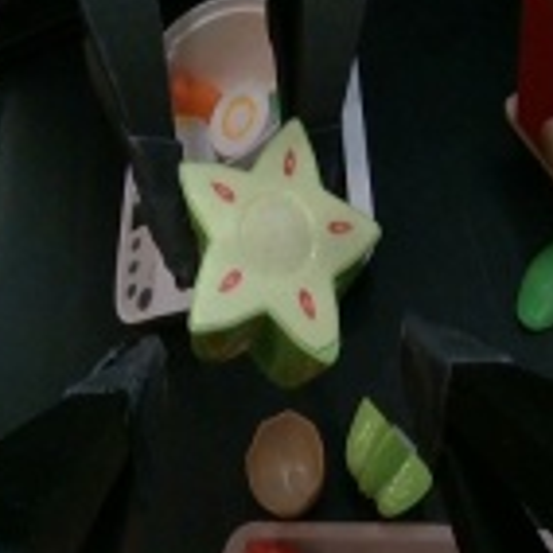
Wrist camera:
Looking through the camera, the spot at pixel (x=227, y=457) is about 0.38m away.
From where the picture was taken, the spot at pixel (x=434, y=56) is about 0.49m away.
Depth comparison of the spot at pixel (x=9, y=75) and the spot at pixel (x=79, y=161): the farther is the spot at pixel (x=9, y=75).
